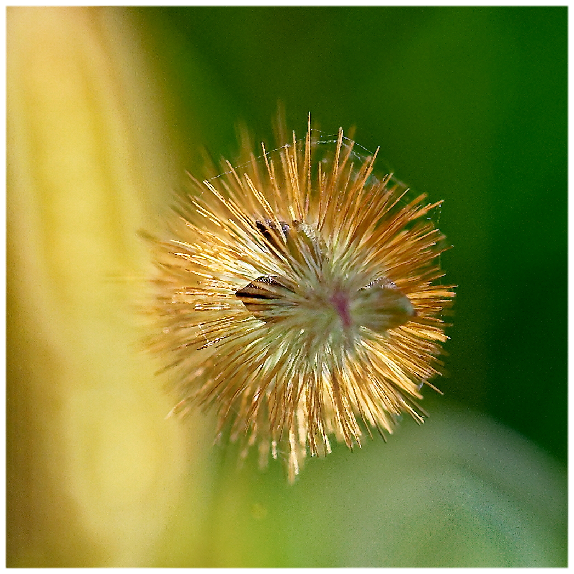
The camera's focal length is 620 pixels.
**Exceeds 4 cm in width: the seed pod? Yes or no?**
No

**Quick one: depth of the seed pod? Measure in cm.**
2.9 cm

